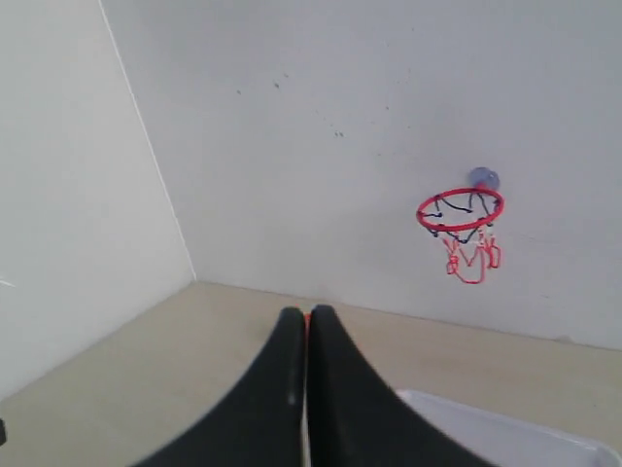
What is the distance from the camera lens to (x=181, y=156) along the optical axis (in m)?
1.04

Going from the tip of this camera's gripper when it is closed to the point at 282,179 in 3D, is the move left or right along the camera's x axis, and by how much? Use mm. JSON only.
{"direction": "left", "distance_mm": 49}

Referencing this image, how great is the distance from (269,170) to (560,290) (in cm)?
50.9

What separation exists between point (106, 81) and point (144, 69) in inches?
3.25

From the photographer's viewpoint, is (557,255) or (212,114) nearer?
(557,255)

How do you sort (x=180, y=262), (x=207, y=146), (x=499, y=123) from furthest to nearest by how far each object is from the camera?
(x=180, y=262) → (x=207, y=146) → (x=499, y=123)

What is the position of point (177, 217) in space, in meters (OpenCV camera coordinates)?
(-0.314, 0.010, 1.140)

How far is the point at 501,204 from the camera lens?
22.76 inches

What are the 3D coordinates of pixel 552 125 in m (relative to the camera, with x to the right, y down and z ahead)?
(0.285, -0.103, 0.567)

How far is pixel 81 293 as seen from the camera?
977 millimetres

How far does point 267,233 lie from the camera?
959 mm

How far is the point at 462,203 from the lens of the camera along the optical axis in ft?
2.11

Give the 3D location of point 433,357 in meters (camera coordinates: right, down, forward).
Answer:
(0.178, 0.207, 0.689)

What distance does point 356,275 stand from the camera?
85.3 centimetres

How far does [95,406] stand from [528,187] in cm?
72.4

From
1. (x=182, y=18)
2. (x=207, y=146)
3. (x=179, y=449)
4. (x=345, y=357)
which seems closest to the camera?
(x=179, y=449)

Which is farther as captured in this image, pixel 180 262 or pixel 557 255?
pixel 180 262

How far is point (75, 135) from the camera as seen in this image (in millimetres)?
955

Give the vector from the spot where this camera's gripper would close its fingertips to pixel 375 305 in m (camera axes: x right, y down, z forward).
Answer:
(0.118, 0.133, 0.731)

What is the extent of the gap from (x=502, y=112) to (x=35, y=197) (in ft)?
2.67

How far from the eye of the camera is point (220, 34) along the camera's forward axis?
2.738ft

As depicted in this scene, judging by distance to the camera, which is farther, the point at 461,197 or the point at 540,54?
the point at 461,197

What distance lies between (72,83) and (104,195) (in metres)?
0.23

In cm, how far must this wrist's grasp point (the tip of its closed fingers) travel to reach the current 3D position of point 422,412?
53.5

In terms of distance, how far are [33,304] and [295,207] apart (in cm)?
52.4

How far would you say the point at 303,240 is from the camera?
90.4cm

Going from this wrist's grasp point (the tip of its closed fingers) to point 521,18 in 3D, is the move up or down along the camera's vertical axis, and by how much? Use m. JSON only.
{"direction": "up", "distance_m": 0.251}
